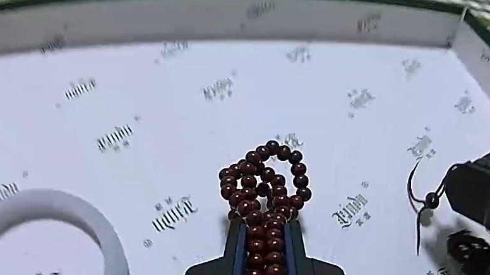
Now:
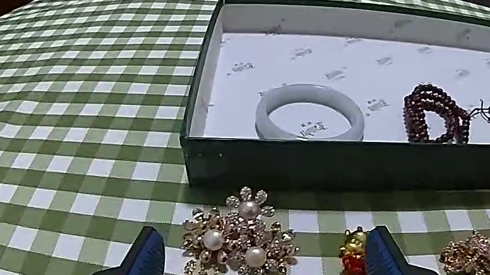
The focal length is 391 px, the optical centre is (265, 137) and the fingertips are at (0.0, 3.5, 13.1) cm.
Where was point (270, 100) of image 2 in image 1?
out of view
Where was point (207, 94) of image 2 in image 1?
out of view
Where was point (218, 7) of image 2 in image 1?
out of view
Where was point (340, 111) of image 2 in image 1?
[95, 240]
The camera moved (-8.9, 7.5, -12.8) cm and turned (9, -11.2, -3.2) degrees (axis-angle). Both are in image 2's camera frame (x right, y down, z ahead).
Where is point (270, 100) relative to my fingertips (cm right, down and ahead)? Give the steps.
In image 1: out of view, so can't triangulate
Depth ≈ 25.7 cm
Right of the camera = (x - centre x) * depth / focal length = (270 - 265) * 25.7 / 391 = 0.3 cm
Down from the camera = (y - centre y) * depth / focal length = (100 - 137) * 25.7 / 391 = -2.4 cm
Offset = (right, down, depth) - fingertips = (0.3, -2.4, 25.7) - (0.0, 3.5, 13.1) = (0.3, -5.9, 12.6) cm
If I closed now, would that point be between the fingertips? no
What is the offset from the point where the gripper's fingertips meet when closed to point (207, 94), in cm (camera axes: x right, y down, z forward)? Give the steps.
In image 1: out of view, so can't triangulate
Depth ≈ 26.1 cm
Right of the camera = (x - centre x) * depth / focal length = (207 - 265) * 26.1 / 391 = -3.9 cm
Down from the camera = (y - centre y) * depth / focal length = (94 - 137) * 26.1 / 391 = -2.9 cm
Offset = (right, down, depth) - fingertips = (-3.9, -2.9, 26.1) - (0.0, 3.5, 13.1) = (-3.9, -6.4, 13.0) cm
If I closed now, would that point be between the fingertips? no
